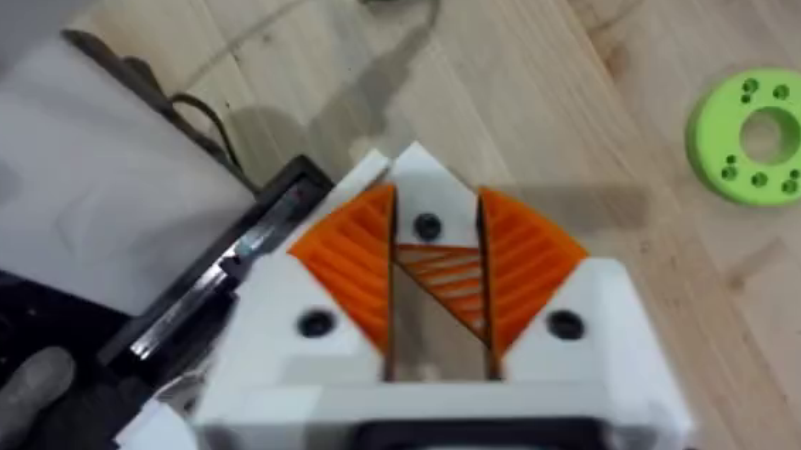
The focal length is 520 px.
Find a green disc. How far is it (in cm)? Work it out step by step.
Pixel: (776, 92)
Opposite edges: (763, 68), (763, 204)
Apparent span = 204 - 68 = 136 px
Actual span ≈ 8.7 cm
Distance = focal length * actual span / apparent span = 520 * 8.7 / 136 = 33.3 cm
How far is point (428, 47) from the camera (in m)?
0.368
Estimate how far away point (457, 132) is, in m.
0.365
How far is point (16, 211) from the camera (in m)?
0.130
